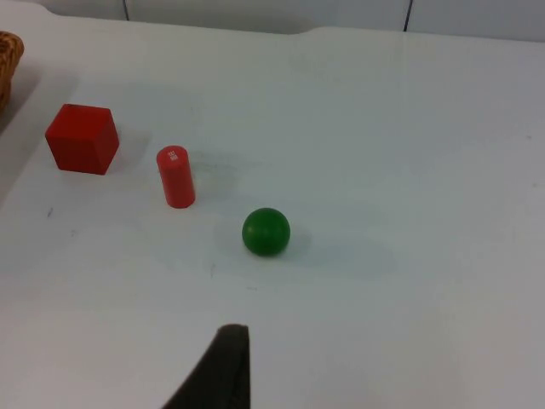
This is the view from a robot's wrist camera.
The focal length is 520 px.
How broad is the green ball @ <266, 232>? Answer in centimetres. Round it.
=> I'd estimate 4 cm.
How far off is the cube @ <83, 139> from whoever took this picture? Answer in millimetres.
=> Approximately 504 mm.
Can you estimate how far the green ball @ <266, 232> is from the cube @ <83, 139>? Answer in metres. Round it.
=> It's about 0.21 m.
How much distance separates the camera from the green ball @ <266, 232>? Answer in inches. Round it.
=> Close to 18 in.
